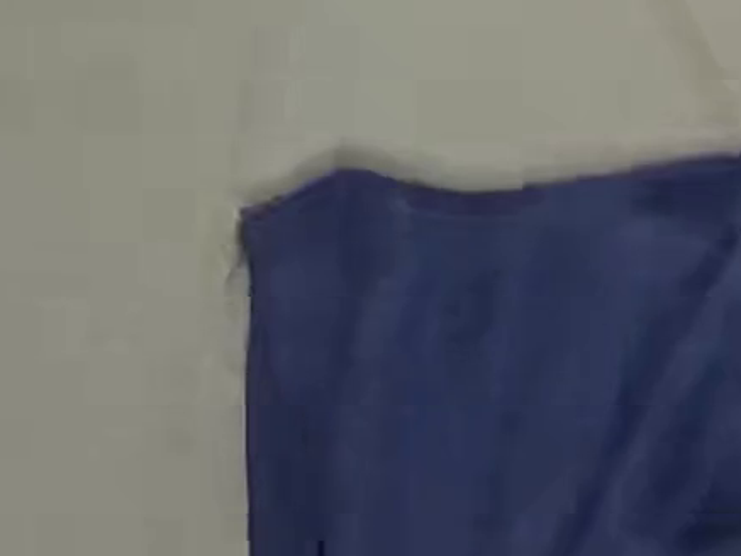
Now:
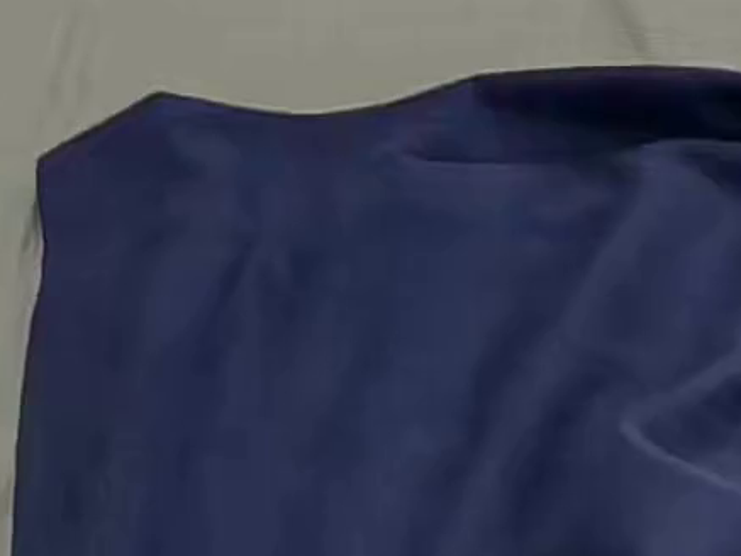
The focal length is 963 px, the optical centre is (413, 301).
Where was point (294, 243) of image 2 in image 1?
[467, 277]
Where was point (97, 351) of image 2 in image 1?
[308, 360]
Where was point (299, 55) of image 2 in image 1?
[450, 122]
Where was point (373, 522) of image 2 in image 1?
[548, 494]
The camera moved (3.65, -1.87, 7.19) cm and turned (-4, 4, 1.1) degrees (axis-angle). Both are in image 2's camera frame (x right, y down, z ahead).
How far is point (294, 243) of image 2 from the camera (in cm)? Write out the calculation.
Match in image 1: (467, 277)
Lens distortion: small
Corrected for the turn = (467, 277) rotated by (4, -4, -1.1) degrees = (399, 209)
Disparity in x = 399 − 294 = 105 px
Pixels from centre = 399 − 413 = -14 px
Depth = (focal length × move right − pixels from centre × move ahead) / disparity = (963 × 3.65 − (-14) × 7.19) / 105 = (3514.95 − (-100.66)) / 105 = 3615.61 / 105 = 34.4 cm
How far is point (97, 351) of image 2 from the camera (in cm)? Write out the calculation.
Match in image 1: (308, 360)
Lens distortion: too large to triangulate
Estimated depth ≈ 30.7 cm
